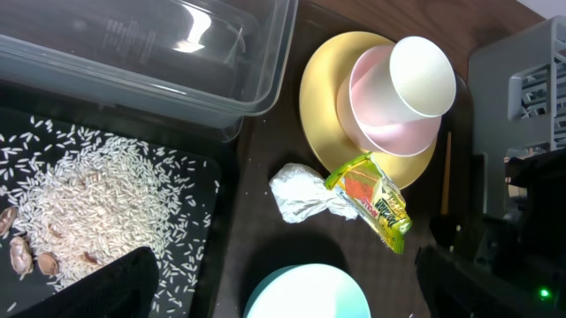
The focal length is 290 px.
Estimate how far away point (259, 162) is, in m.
0.28
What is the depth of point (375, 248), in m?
0.32
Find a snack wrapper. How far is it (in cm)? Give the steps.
Position in the image: (360, 182)
Opposite edges: (362, 218), (394, 184)
Apparent size = sqrt((394 - 362)^2 + (218 - 184)^2) = 47 px
Physical size ≈ 4.8 cm
Distance = focal length * physical size / apparent size = 290 * 4.8 / 47 = 29.6 cm
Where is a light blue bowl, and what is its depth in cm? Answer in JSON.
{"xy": [309, 291], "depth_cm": 27.4}
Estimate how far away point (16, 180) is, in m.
0.22
